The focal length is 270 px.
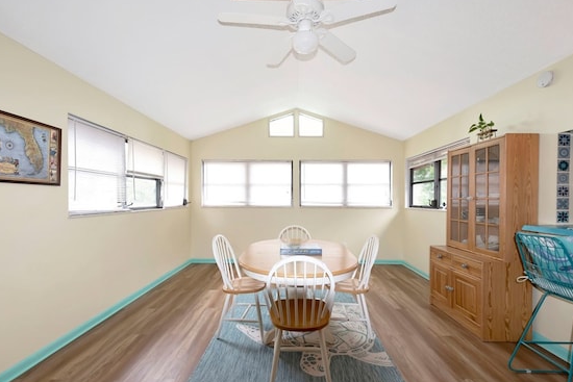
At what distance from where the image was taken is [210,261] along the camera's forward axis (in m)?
5.11

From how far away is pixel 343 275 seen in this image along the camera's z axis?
198 cm

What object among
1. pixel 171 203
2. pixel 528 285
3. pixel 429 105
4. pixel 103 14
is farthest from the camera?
pixel 171 203

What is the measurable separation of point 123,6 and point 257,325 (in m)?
2.91

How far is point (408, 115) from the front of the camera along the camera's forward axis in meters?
3.96

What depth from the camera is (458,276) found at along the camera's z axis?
2668mm

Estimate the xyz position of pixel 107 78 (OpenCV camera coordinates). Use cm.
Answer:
(-174, -110, 265)

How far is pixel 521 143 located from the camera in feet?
7.57

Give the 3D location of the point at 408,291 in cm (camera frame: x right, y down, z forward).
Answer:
(164, 135, 357)

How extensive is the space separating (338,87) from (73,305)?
383 cm

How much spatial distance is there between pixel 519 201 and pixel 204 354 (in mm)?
2966

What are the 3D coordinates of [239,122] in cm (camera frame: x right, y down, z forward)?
(-87, -127, 499)

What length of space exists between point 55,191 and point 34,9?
1314 millimetres

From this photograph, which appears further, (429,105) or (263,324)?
(429,105)

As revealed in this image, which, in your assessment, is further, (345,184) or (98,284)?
(345,184)

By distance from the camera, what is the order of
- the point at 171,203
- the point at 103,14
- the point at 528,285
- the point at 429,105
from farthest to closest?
the point at 171,203 → the point at 429,105 → the point at 528,285 → the point at 103,14

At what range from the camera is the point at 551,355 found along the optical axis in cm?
216

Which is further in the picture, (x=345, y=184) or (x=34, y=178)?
(x=345, y=184)

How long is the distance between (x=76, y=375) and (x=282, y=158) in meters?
4.05

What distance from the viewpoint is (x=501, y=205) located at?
7.72 feet

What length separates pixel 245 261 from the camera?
86.3 inches

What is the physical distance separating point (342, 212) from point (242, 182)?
2.02 m

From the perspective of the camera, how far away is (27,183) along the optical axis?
78.9 inches
